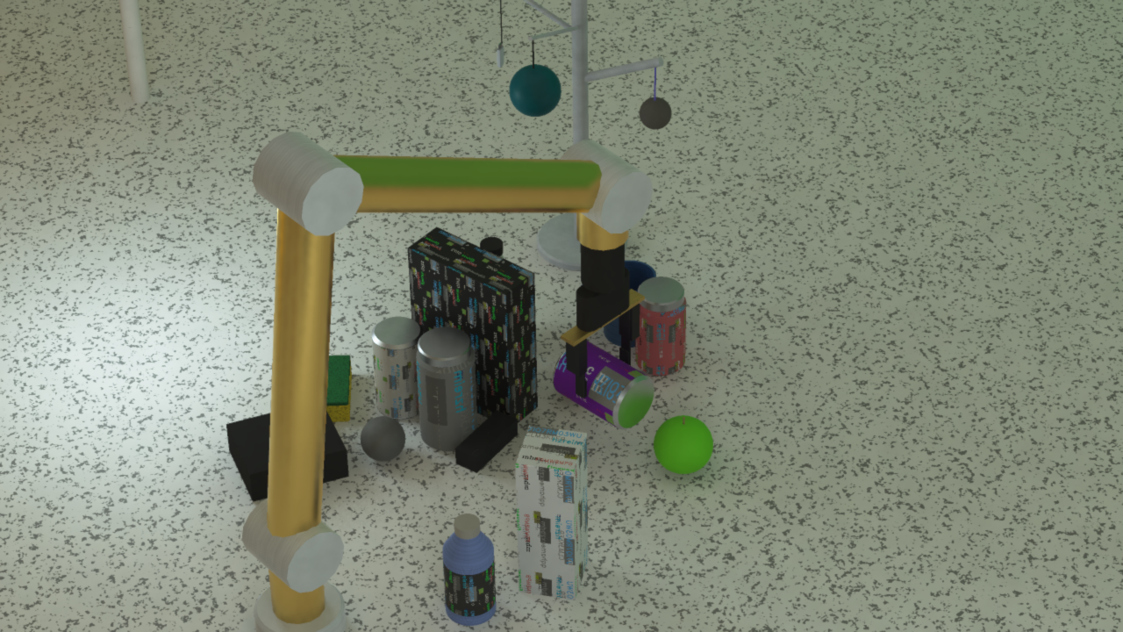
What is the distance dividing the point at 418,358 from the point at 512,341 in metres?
0.120

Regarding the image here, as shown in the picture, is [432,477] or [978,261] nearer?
[432,477]

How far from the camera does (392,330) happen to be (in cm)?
356.4

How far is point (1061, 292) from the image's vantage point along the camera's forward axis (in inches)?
149.81

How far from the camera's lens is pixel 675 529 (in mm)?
3445

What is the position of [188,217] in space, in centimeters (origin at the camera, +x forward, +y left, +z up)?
(396.8, 52.5, 13.9)

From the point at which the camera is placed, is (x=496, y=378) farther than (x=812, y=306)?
No

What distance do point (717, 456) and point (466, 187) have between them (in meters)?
0.626

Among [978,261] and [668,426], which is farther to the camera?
[978,261]

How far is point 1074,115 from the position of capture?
162.91 inches

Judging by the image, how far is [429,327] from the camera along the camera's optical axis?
359.7 cm

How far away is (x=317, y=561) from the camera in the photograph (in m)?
3.212

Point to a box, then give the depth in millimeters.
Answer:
[482, 312], 3510 millimeters

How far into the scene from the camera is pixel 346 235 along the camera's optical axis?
392.9 cm

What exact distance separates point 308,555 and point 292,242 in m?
0.409

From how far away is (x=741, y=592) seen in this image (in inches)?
132.17

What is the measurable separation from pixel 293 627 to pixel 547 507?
12.83 inches

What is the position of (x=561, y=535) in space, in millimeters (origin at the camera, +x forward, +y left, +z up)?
(3289, -1, -255)
